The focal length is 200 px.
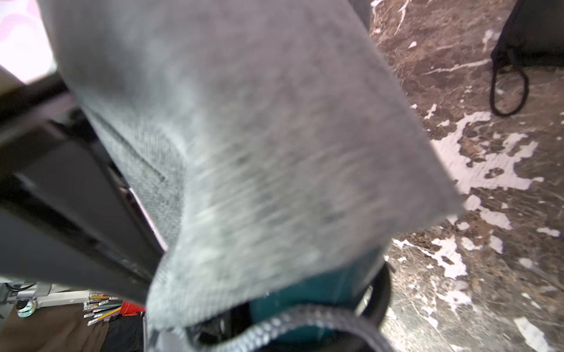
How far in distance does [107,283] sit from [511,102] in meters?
0.356

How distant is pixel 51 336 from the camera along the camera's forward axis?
2.673ft

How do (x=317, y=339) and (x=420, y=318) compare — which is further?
(x=420, y=318)

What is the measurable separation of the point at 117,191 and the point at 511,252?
0.995 ft

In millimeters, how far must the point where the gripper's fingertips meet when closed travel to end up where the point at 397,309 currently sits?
212

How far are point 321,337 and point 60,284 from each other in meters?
0.088

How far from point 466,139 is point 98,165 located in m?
0.324

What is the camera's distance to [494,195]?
19.9 cm

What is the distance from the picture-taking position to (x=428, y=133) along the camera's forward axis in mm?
256

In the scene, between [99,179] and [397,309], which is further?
[397,309]

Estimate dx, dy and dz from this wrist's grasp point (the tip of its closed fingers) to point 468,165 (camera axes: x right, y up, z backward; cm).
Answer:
(20.9, 6.2, -12.4)

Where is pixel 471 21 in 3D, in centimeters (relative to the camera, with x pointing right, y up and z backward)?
(24.8, 18.7, -25.5)

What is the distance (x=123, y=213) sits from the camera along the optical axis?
0.259 ft

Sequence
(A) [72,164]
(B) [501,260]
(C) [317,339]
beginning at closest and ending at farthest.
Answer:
(C) [317,339] → (A) [72,164] → (B) [501,260]

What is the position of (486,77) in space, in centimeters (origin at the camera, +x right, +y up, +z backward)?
(24.0, 10.7, -22.9)

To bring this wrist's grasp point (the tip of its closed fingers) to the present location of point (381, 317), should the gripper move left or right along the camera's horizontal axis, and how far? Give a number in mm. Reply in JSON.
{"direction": "right", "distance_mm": 28}

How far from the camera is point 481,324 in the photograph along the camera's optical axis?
18.3cm

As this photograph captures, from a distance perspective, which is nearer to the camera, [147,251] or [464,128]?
[147,251]

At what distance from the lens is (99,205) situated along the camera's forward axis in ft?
0.245

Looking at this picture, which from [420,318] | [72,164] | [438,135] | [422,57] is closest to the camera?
[72,164]

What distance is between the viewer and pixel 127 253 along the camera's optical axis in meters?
0.078

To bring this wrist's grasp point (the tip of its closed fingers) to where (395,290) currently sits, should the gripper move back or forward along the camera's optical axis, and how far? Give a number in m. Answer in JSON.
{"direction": "forward", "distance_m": 0.139}

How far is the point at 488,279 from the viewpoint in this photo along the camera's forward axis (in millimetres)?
187

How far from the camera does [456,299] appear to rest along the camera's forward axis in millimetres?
198

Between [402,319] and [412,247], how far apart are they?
7.5 cm

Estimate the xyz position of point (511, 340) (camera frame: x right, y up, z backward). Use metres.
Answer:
(0.199, -0.131, -0.169)

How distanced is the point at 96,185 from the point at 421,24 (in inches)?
16.77
